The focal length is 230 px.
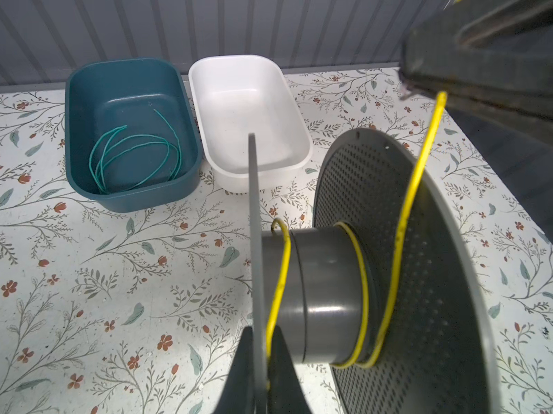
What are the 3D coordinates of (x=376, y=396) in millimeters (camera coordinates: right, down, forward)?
(49, 87, 118)

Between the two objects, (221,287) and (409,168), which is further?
(221,287)

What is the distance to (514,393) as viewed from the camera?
32.1cm

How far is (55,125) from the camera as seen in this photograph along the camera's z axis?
1.190ft

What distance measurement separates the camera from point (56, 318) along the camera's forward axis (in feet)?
0.83

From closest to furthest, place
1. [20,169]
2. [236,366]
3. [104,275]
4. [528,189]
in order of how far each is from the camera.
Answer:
[236,366], [104,275], [20,169], [528,189]

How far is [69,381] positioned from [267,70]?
50.5 cm

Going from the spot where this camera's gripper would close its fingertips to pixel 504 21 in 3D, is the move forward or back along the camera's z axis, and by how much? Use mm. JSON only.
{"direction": "back", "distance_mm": 17}

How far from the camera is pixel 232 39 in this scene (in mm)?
473

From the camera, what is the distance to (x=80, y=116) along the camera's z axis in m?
0.33

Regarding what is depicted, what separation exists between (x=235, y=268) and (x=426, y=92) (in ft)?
0.93

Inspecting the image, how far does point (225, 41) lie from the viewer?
0.47m

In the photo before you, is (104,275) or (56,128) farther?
(56,128)

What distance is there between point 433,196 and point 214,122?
0.40m

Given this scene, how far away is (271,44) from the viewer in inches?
19.97

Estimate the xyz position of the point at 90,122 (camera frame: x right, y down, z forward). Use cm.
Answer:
(-30.0, -12.7, 35.4)

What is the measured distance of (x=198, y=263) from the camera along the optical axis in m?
0.31

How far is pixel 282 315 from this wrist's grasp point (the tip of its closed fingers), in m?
0.03

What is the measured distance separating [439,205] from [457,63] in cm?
4.3

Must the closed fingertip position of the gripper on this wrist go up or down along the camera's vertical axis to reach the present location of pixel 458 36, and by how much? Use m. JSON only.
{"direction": "up", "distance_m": 0.102}

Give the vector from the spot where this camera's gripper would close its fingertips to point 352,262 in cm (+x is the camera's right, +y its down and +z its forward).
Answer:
(4.8, -2.2, 3.7)

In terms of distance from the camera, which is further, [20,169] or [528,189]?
[528,189]

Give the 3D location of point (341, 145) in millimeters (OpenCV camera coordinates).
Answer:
(41, -37, 152)

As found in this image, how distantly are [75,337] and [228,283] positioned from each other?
181mm

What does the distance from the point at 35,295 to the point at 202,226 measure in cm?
21.0

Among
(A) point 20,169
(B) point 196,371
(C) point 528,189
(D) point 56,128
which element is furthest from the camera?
(C) point 528,189

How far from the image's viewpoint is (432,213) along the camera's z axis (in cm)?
8.7
